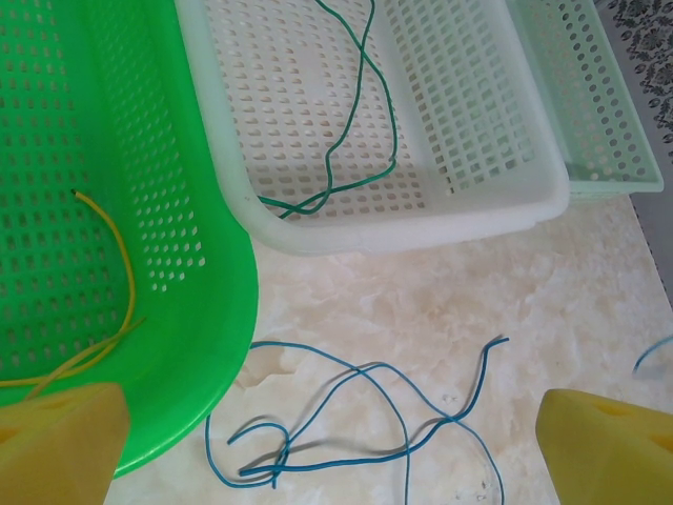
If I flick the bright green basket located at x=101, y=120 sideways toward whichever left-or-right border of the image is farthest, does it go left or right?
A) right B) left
A
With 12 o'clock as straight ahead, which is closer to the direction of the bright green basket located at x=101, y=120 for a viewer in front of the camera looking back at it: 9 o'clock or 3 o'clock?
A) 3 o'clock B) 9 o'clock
A
